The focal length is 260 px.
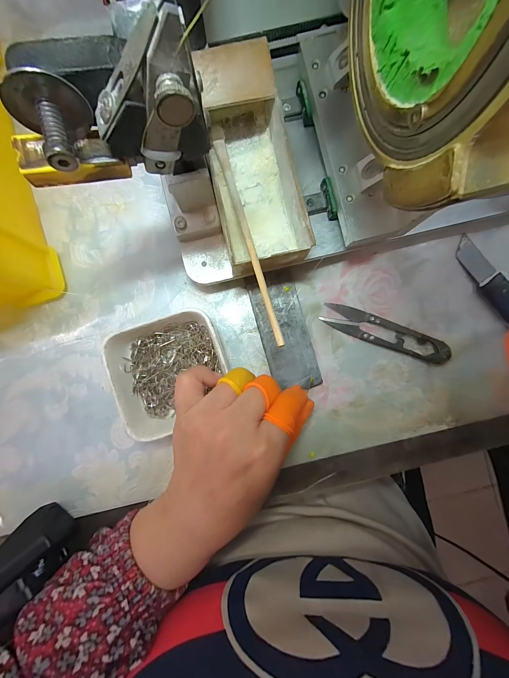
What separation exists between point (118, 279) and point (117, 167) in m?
0.12

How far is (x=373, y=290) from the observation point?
21.2cm

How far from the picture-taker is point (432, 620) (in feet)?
0.48

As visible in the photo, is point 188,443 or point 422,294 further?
point 422,294

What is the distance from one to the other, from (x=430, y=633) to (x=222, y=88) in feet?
1.07

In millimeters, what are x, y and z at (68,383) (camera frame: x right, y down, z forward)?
(-150, 35, 209)

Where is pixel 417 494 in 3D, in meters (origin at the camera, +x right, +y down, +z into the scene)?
(0.298, 0.284, 0.475)

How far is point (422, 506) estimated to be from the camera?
47.4cm

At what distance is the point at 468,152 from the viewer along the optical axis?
0.07 metres

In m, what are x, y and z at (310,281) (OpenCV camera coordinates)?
(0.046, -0.047, 0.213)

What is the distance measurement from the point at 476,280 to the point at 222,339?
0.694 feet

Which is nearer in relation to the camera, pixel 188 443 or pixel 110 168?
pixel 110 168

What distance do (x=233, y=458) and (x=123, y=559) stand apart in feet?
0.31

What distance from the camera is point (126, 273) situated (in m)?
0.21

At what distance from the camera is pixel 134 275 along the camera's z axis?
8.38 inches

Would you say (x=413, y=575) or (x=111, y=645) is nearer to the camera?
(x=111, y=645)

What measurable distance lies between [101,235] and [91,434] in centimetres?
16.3

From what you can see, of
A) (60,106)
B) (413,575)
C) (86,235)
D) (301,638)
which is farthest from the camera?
(86,235)

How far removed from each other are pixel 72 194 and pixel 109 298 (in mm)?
90

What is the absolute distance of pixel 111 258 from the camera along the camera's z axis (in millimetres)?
213

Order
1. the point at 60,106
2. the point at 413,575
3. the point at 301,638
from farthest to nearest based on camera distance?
the point at 413,575 → the point at 301,638 → the point at 60,106

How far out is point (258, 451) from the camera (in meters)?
0.14

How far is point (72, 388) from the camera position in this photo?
0.21 metres
